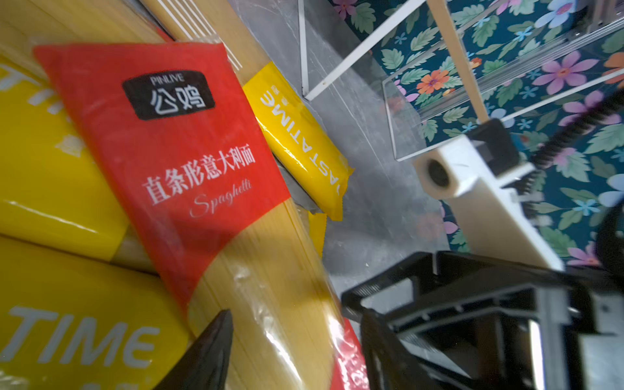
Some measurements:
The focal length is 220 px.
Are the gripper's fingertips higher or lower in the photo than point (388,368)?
higher
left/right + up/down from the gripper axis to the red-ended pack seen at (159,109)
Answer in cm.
left: 6.7 and up: 7.6
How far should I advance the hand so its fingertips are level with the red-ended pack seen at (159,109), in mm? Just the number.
52
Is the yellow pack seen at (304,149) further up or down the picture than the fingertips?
up
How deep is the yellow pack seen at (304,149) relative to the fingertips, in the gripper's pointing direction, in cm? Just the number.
15.5
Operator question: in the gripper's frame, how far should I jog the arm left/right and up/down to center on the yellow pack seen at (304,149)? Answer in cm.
right: 0.7 and up: 2.9
